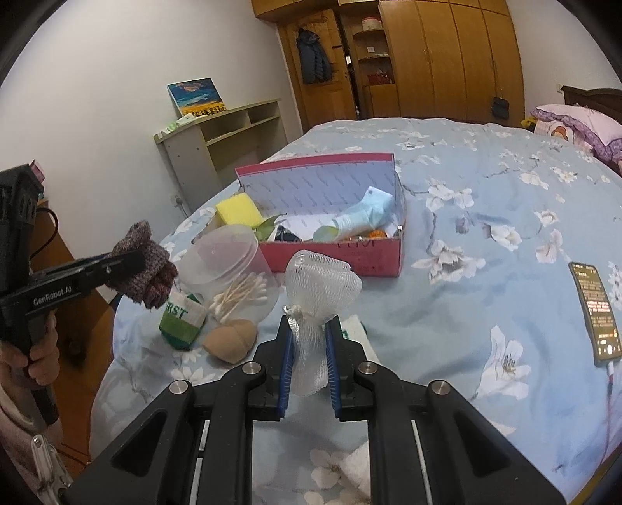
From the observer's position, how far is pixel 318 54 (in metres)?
2.209

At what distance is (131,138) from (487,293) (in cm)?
171.7

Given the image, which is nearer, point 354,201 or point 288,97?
point 354,201

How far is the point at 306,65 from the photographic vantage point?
2.371 m

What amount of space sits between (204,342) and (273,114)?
87.23 inches

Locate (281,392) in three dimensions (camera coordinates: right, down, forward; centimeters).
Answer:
(-0.9, 4.1, 6.6)

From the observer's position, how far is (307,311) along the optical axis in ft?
0.369

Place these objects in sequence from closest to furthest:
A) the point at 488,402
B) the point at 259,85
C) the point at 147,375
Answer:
the point at 488,402, the point at 147,375, the point at 259,85

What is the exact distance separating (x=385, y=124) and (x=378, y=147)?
1.641 ft

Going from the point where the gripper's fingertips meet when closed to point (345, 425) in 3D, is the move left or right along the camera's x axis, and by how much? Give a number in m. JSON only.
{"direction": "right", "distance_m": 0.024}

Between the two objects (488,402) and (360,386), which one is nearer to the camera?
(360,386)

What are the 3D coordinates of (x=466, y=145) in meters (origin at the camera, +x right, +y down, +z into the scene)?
(0.518, -0.385, 0.609)

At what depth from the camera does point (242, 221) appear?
0.356m

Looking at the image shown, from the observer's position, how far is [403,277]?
0.249 meters

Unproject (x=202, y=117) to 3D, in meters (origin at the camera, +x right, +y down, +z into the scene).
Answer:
(-0.637, -0.836, 1.109)

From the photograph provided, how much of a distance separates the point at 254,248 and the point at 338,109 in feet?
10.757

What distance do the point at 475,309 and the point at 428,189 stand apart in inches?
10.26

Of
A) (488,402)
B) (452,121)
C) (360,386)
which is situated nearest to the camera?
(360,386)

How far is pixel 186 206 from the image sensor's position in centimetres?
153.2

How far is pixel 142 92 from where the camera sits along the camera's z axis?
96.2 cm

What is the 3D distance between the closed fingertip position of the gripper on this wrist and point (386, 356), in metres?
0.093

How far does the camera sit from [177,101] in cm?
121.4

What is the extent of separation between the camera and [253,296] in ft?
0.757

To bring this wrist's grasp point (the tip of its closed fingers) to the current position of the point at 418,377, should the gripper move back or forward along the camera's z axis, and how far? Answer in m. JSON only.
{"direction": "forward", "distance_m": 0.031}

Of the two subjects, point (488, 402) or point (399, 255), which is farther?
point (399, 255)

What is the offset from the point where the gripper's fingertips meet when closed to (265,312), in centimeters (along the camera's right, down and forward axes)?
(-5.1, 1.8, 11.8)

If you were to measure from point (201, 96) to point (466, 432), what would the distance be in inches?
83.16
